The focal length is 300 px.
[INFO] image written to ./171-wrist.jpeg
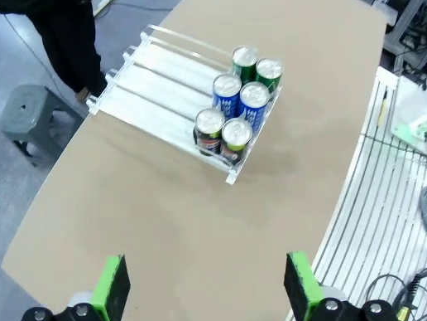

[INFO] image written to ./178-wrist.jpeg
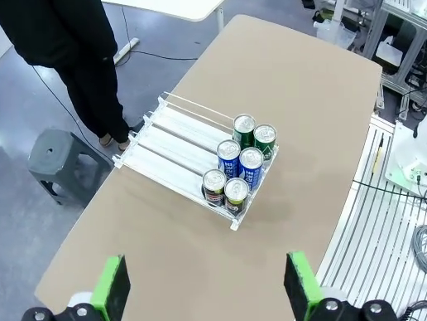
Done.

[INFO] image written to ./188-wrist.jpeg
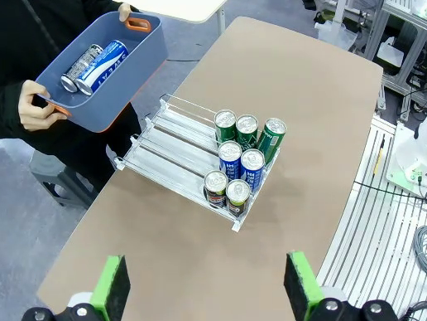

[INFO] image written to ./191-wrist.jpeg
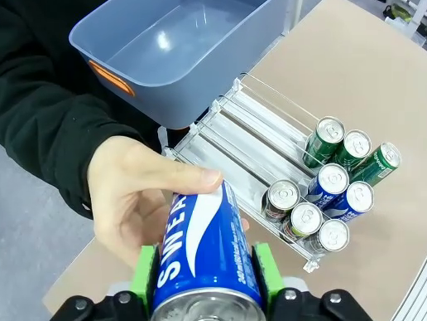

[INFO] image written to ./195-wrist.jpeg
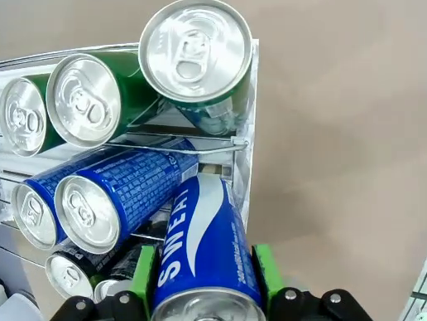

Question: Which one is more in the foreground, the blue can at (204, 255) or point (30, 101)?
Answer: blue can at (204, 255)

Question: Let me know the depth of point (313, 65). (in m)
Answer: 0.248

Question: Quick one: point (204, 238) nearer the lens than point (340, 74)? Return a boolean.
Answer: True

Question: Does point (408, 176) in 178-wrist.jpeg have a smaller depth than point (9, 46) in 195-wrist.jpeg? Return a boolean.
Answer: False

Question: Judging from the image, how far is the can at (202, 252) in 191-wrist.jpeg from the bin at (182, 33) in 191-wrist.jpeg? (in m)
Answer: 0.400

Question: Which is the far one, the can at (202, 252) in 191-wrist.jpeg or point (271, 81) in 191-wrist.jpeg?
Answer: point (271, 81) in 191-wrist.jpeg

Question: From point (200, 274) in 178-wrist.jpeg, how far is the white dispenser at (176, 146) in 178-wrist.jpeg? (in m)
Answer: 0.348

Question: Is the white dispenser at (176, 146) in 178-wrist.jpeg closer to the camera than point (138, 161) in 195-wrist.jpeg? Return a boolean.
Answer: False

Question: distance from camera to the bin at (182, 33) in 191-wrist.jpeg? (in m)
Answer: 0.440

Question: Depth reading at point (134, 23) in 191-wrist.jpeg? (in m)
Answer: 0.414

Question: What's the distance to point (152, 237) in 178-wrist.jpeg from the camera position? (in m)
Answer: 0.706

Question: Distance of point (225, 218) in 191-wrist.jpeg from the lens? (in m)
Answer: 0.156

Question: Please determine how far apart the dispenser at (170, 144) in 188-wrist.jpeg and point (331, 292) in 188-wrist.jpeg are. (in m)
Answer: 0.746

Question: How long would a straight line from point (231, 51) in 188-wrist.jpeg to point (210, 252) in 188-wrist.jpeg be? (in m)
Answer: 0.675

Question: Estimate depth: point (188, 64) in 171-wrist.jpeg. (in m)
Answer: 0.705

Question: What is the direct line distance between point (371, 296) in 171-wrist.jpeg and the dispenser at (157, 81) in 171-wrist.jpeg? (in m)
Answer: 0.769

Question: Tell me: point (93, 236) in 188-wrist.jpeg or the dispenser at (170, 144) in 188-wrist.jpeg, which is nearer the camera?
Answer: point (93, 236) in 188-wrist.jpeg

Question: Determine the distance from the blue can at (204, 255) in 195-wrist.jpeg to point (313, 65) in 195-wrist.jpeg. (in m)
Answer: 0.200

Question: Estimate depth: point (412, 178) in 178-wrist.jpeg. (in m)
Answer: 0.839

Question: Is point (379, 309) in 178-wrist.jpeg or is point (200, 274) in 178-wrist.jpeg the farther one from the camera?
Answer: point (200, 274) in 178-wrist.jpeg

